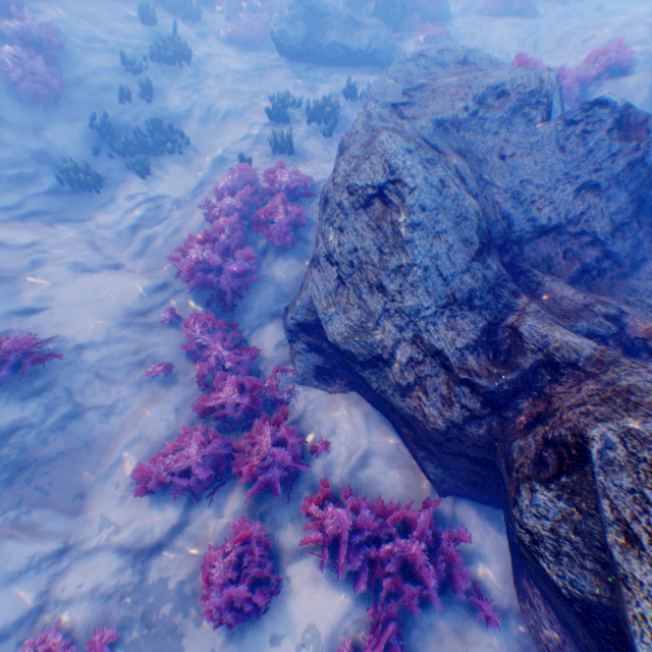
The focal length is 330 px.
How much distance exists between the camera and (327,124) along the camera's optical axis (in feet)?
38.1

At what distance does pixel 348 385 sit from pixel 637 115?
269 inches

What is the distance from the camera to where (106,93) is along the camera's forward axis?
10688 millimetres

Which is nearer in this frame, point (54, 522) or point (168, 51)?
point (54, 522)

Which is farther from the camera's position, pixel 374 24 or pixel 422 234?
pixel 374 24

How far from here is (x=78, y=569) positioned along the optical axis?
4.98 metres

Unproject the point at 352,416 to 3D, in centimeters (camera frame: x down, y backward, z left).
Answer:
(171, -619, -51)

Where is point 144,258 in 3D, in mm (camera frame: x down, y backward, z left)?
(-1773, -8531, 4759)

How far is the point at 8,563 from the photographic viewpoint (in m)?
4.81

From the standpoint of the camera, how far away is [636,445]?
2.58m

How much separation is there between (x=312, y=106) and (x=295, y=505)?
13122 mm

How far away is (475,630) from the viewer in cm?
420

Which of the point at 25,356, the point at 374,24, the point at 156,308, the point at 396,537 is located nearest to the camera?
the point at 396,537

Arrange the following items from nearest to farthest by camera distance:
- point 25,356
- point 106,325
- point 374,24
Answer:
point 25,356 < point 106,325 < point 374,24

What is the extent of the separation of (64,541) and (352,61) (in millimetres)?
16836

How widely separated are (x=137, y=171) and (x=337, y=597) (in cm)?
1143

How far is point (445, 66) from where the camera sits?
7.94m

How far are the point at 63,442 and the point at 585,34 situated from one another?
2049 centimetres

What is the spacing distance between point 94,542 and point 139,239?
7.05 metres

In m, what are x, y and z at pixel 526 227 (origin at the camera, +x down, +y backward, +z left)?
(-1.68, -5.58, -3.43)

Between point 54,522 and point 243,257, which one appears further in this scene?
point 243,257

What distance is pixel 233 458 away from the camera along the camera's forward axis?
568cm

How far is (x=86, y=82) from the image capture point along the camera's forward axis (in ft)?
34.2
